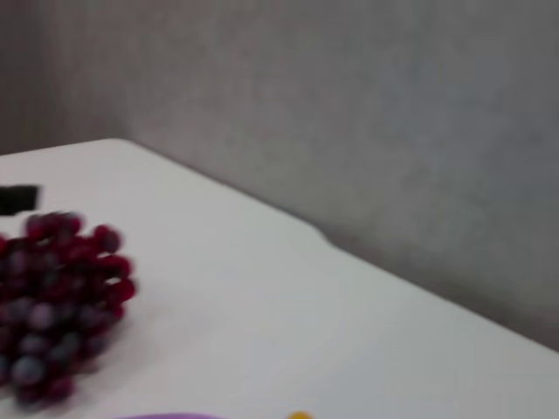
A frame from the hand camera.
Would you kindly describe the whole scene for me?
A bunch of dark red grapes sits at the left on a white surface, with a plain grey wall behind it. A small black object is above the grapes, and parts of something purple and something orange-yellow show at the bottom edge. The picture is rather blurry.
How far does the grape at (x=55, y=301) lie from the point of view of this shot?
~37 cm
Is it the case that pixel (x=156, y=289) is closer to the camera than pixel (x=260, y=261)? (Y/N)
Y
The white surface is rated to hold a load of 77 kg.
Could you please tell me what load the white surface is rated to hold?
77 kg
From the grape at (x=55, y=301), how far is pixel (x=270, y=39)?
~41 cm
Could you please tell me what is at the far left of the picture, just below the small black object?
A bunch of red grapes
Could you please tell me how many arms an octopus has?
An octopus has eight arms.
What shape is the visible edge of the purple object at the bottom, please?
Its visible edge is a curved arc.
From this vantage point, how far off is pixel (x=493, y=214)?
~52 cm
